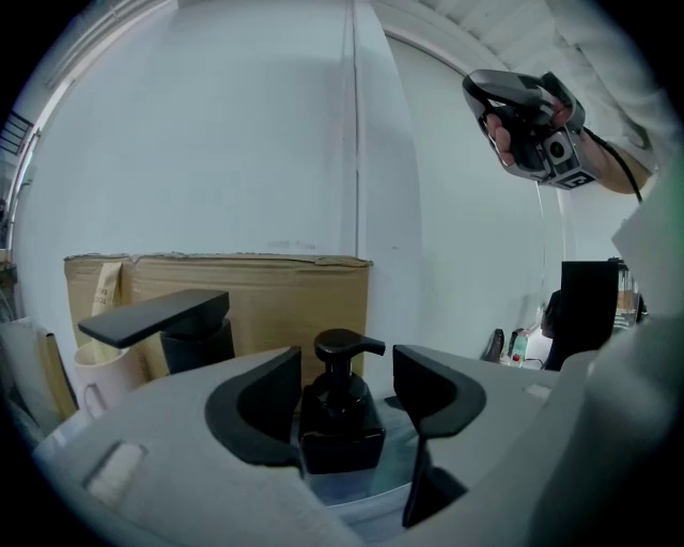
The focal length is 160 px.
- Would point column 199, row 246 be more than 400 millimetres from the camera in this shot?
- no
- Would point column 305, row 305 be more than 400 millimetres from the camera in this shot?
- no
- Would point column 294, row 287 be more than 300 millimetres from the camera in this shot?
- no
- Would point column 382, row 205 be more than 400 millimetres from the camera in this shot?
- no
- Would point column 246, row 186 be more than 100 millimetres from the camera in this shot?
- yes
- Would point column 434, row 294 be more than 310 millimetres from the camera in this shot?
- yes
